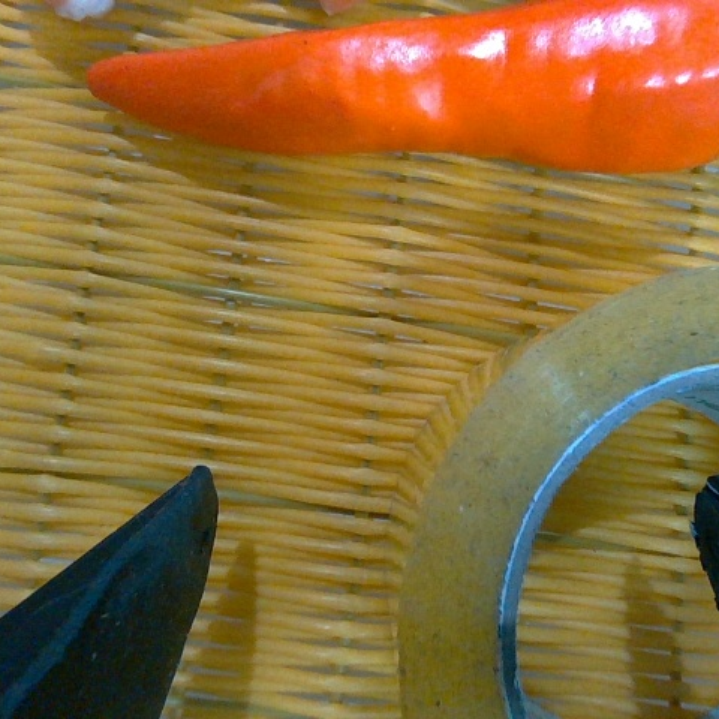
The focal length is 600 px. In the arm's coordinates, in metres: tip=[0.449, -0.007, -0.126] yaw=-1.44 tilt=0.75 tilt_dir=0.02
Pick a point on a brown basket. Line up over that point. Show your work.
Brown basket: pixel (152, 306)
Spot straight below the gripper: (448, 493)
Gap right in the picture ≈ -0.061 m
Gap up in the picture ≈ 0.040 m
Picture right, in the arm's axes = (cos(yaw), sin(yaw)) = (cos(-1.44), sin(-1.44)) = (0.130, -0.991)
Picture up, in the arm's axes = (-sin(yaw), cos(yaw)) = (0.991, 0.130)
Move = gap right × picture right + gap up × picture up = -0.061 × (0.130, -0.991) + 0.040 × (0.991, 0.130) = (0.032, 0.066) m
Target = tip + move = (0.449, -0.007) + (0.032, 0.066) = (0.481, 0.059) m
Distance to move = √(0.032² + 0.066²) = 0.073 m
Lined up already (within 0.02 m)? 0.073 ≥ 0.02, so no
